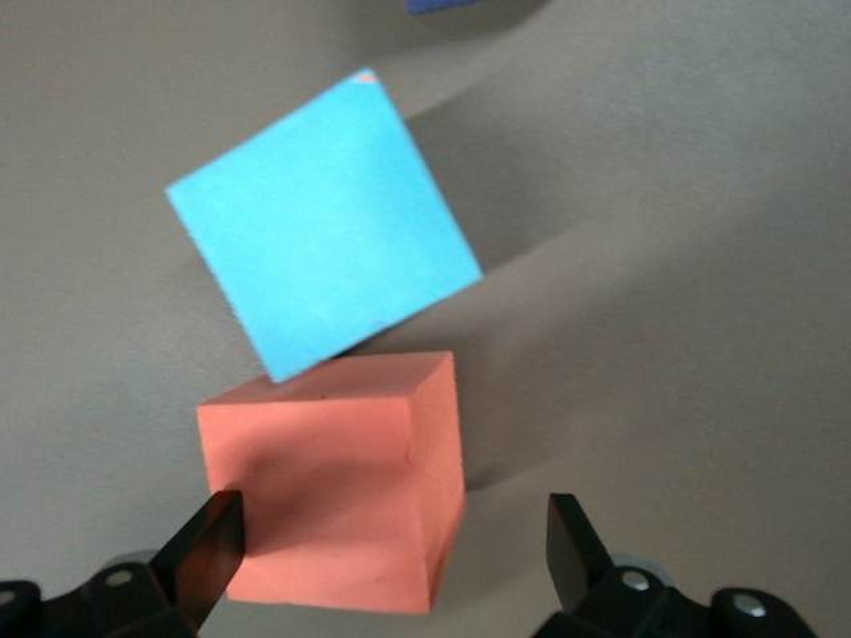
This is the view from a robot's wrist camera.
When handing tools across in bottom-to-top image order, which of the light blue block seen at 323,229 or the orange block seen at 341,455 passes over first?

the orange block

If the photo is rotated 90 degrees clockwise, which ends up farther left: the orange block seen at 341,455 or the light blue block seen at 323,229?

the orange block

